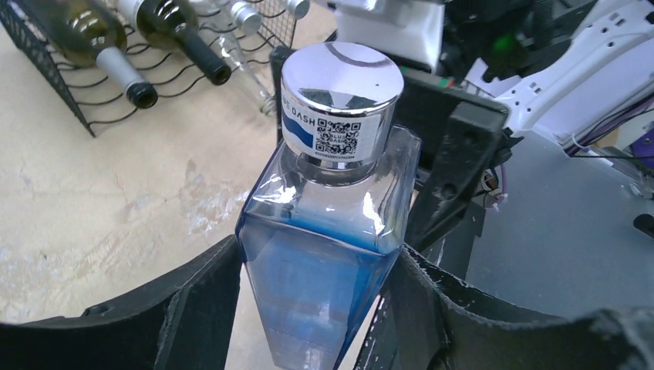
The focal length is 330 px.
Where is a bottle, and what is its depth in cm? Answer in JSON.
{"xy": [78, 23], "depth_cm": 34.2}
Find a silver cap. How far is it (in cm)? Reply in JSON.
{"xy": [342, 79], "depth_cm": 8.5}
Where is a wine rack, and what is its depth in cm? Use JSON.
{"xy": [94, 99], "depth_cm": 48.8}
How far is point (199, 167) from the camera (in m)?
0.485
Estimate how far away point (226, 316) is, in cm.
12.0
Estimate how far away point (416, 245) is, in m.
0.196
